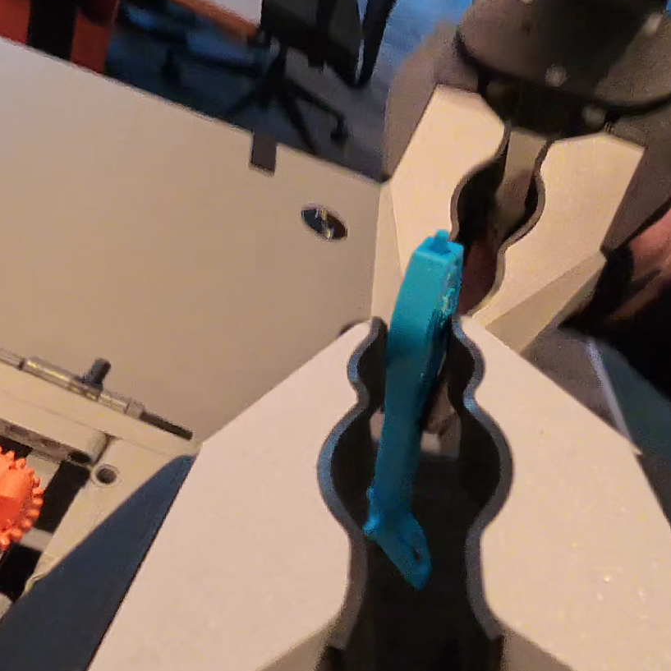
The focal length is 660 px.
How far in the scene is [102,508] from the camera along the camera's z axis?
17.2 cm

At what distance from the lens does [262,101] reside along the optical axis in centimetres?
243.6

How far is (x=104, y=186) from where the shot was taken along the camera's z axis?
0.416 meters

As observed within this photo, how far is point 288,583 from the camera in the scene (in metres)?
0.074

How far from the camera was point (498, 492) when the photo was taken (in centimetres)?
8.6
